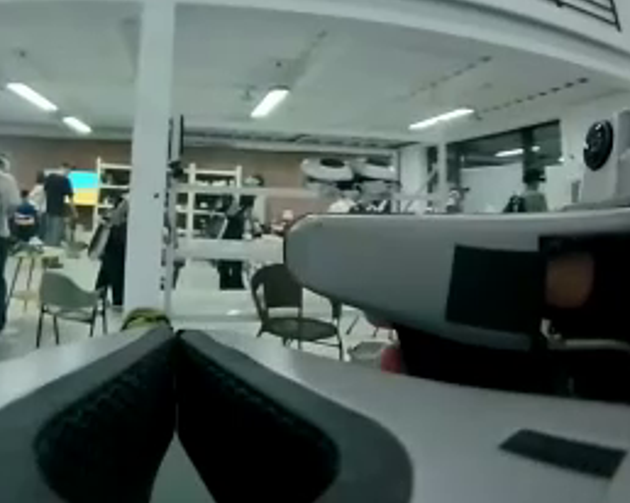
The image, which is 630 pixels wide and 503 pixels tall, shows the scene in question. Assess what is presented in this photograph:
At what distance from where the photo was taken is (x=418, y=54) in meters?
3.170

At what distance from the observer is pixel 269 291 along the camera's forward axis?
2313mm

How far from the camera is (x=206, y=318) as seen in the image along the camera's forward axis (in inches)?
93.24

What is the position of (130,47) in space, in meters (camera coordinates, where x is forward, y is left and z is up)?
(2.684, 1.581, 1.827)

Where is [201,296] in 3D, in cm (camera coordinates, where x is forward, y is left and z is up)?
(267.5, 79.8, -35.3)

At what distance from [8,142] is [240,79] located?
3600 mm

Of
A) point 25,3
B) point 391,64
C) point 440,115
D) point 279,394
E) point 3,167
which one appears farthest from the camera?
point 440,115

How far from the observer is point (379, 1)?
2.403 meters

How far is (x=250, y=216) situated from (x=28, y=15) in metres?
3.446

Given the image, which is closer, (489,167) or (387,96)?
(387,96)

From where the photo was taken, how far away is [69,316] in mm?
2322

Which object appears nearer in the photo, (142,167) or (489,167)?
(142,167)

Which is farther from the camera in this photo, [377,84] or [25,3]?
[377,84]

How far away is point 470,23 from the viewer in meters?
2.750

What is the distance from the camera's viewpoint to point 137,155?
1984 mm

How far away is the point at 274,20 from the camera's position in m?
2.340

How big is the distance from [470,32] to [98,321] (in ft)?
12.320

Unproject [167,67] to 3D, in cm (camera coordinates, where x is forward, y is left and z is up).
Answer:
(193.3, 85.3, 111.9)

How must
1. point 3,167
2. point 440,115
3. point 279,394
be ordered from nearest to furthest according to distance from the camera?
point 279,394 < point 3,167 < point 440,115

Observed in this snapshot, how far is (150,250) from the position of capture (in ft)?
6.934

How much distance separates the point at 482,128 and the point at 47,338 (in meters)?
5.587

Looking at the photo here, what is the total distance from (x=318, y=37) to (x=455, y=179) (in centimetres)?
372.1

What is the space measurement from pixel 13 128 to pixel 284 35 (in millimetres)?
4253
